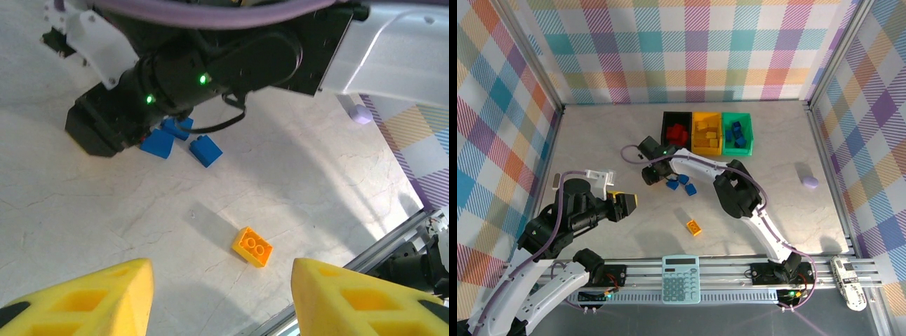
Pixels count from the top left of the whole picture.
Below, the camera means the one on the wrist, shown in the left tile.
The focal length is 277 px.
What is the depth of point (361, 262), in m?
0.485
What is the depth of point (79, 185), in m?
0.315
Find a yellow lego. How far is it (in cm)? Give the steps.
Position in the image: (252, 246)
Edges: (236, 235), (268, 260)
Span in pixels = sqrt((268 - 236)^2 + (260 - 235)^2) = 41 px
Real span ≈ 5.4 cm
Distance from the camera = focal length * real span / span in pixels = 277 * 5.4 / 41 = 36.5 cm
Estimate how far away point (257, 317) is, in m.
0.353
